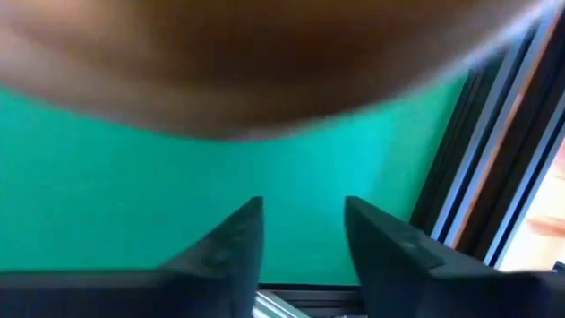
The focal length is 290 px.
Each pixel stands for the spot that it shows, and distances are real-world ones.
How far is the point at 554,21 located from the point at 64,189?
0.258 m

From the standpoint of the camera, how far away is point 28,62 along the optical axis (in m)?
0.106

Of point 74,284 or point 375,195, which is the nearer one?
point 74,284

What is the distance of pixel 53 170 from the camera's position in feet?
0.401

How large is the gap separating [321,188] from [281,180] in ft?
0.080

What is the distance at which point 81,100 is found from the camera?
0.115 m

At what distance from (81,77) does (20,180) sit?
0.172ft

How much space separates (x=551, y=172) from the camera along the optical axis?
0.735 feet

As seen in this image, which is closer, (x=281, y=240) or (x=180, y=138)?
(x=180, y=138)

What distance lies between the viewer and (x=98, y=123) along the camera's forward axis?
4.77 inches

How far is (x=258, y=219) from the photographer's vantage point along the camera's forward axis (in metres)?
0.093

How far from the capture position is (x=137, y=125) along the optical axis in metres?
0.126

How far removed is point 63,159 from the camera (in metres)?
0.122

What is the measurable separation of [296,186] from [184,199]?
0.059 m

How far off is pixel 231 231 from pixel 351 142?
10.2 cm

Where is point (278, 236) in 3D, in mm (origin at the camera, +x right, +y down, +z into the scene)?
(-2, 45, 167)

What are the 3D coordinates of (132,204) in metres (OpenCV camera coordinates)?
(-0.071, 0.022, 0.137)

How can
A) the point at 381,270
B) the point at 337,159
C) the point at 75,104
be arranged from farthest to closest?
the point at 337,159 → the point at 75,104 → the point at 381,270

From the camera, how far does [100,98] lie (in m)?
0.116

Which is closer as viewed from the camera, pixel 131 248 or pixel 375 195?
pixel 131 248

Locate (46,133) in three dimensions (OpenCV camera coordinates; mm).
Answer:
(-97, -11, 117)

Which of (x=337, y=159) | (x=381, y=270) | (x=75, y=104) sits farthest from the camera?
(x=337, y=159)

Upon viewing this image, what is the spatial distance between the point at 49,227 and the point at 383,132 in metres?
0.172
